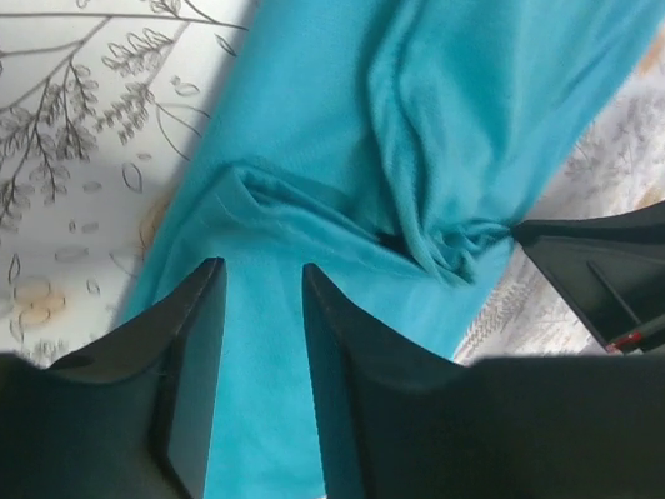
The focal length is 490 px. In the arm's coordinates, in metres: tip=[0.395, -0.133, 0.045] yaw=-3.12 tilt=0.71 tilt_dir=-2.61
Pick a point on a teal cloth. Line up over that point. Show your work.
Teal cloth: at (433, 54)
Going straight down, the gripper lands at: (225, 241)
Offset right in the picture ≈ 0.088 m
Offset up in the picture ≈ 0.050 m
Picture right, in the arm's axes = (cos(yaw), sin(yaw)) = (cos(-3.12), sin(-3.12)) = (-1.000, -0.022)
Picture up, in the arm's axes = (-sin(yaw), cos(yaw)) = (0.022, -1.000)
Move = offset right · picture right + offset up · picture up = 0.088 · (-1.000, -0.022) + 0.050 · (0.022, -1.000) = (-0.087, -0.052) m
Target = tip + move = (0.395, -0.133) + (-0.087, -0.052) = (0.308, -0.185) m
Distance to move = √((-0.087)² + (-0.052)²) = 0.101 m
Lined up before moving (within 0.02 m)? 0.101 ≥ 0.02, so no
